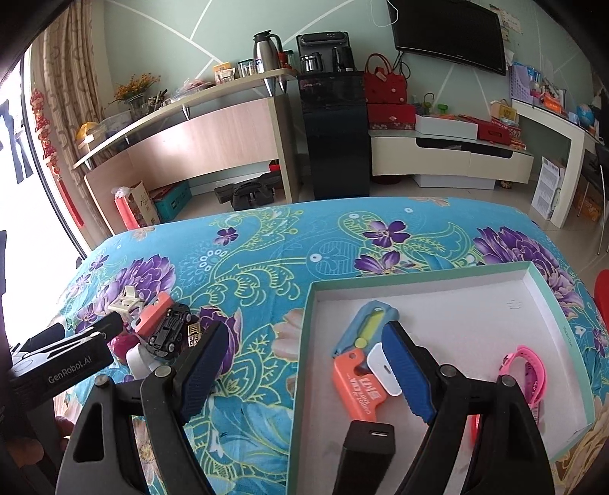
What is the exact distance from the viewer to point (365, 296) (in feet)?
0.792

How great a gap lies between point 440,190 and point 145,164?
79.91 inches

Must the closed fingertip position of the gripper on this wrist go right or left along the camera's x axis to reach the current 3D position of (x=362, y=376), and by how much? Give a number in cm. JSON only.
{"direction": "right", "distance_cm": 4.5}

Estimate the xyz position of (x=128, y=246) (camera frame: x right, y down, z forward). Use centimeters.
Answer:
(-39.3, -3.5, 41.8)

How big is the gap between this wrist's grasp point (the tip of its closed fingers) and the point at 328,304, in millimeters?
120

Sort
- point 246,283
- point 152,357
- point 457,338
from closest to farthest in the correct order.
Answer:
point 457,338 → point 152,357 → point 246,283

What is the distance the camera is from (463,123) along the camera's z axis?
96.0 cm

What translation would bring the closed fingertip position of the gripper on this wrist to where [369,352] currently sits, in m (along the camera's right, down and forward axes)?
(0.054, 0.039, 0.051)

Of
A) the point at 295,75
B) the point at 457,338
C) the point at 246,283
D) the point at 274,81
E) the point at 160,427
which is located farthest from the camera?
the point at 295,75

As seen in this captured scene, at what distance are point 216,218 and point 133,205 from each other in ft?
3.775

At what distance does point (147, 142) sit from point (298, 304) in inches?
65.79

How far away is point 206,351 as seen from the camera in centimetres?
8.6

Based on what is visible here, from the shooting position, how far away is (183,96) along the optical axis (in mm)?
1080

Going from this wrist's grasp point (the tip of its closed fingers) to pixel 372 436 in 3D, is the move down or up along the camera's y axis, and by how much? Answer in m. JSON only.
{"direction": "down", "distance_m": 0.071}

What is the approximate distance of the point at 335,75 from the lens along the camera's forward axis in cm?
82.7

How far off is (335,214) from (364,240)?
7.6cm

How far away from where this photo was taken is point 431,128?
102.7 cm

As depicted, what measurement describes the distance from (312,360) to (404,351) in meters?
0.131

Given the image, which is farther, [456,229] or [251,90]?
[251,90]

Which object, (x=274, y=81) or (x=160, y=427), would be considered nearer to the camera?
(x=160, y=427)

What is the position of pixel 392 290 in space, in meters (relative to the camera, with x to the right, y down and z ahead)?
(0.095, 0.030, 0.235)

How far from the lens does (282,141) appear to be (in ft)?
2.836

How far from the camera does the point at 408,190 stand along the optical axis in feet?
4.197

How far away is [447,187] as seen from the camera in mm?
1259

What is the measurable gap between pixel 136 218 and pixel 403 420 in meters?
1.560

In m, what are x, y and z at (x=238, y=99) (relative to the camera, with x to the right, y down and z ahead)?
(-0.430, -1.070, 1.221)

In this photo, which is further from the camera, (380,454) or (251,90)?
(251,90)
